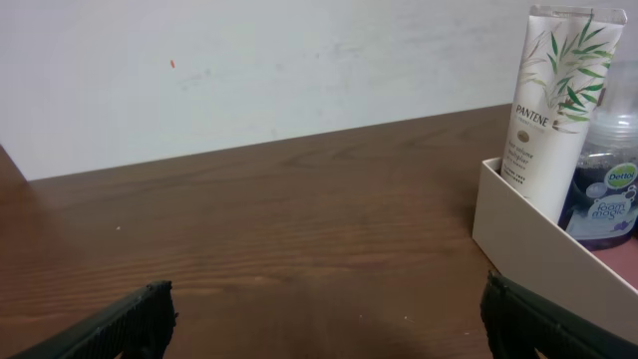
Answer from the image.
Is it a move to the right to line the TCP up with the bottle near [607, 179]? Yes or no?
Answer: Yes
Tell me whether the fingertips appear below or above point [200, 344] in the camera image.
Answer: The fingertips appear above point [200, 344] in the camera image.
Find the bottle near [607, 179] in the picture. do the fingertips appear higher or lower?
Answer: In the picture, the fingertips appear lower than the bottle near [607, 179].
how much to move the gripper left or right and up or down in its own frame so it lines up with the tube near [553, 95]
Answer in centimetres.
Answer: To line the gripper up with the tube near [553, 95] in its own frame, it should move 15.6 centimetres to the right and 2.9 centimetres up.
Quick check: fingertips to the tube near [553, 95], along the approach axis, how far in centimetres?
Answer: Approximately 14.8 centimetres.
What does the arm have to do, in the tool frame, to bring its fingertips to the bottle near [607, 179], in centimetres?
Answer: Measured from the fingertips in the gripper's frame, the bottle near [607, 179] lies 23.0 centimetres to the right, 4.1 centimetres down and 16.1 centimetres forward.
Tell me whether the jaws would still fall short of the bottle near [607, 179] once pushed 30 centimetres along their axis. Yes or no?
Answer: No
